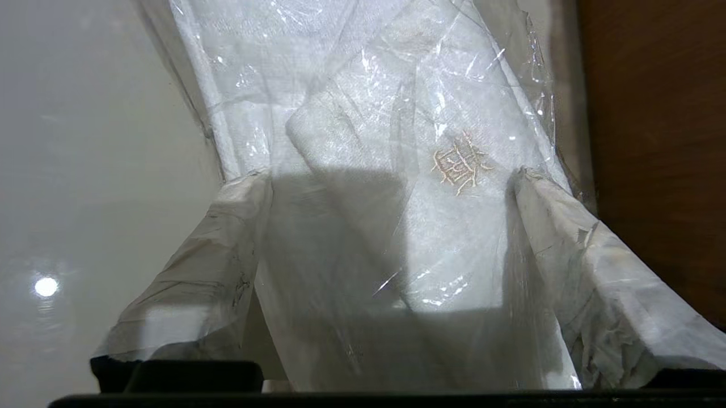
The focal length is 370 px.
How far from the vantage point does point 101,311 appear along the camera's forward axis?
305mm

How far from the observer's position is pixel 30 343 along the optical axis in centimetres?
30.6

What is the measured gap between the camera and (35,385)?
1.005 feet
